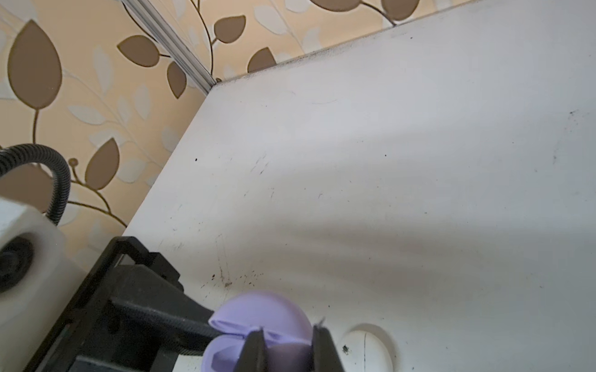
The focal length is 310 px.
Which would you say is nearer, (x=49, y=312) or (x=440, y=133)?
(x=49, y=312)

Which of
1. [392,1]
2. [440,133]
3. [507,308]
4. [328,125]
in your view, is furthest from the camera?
[392,1]

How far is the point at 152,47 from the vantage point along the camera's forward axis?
727 millimetres

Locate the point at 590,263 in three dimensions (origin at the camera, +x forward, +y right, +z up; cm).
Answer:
(22.9, 20.8, -5.2)

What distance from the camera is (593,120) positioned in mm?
279

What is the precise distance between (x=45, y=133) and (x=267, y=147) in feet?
1.432

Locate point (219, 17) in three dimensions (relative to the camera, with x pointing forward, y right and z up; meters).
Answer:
(0.658, -0.175, 0.350)

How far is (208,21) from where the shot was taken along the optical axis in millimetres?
674

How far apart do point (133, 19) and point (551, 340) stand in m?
0.863

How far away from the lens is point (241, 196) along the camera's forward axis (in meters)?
0.478

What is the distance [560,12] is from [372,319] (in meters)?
0.389

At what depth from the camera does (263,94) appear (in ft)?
2.047

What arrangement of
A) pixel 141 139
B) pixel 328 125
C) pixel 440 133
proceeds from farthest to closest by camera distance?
1. pixel 141 139
2. pixel 328 125
3. pixel 440 133

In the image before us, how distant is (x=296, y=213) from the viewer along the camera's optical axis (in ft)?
1.314

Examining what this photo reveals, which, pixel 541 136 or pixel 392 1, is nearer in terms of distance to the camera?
pixel 541 136

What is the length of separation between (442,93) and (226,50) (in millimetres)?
531

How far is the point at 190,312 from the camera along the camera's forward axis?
14.7cm

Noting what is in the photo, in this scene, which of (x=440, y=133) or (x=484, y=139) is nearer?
(x=484, y=139)

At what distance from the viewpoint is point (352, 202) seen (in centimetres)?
36.4

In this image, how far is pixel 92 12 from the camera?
0.619 m

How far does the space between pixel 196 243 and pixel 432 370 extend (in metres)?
0.350

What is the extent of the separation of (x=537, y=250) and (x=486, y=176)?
76 millimetres

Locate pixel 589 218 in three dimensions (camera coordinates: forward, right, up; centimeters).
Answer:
(24.4, 22.2, -2.3)
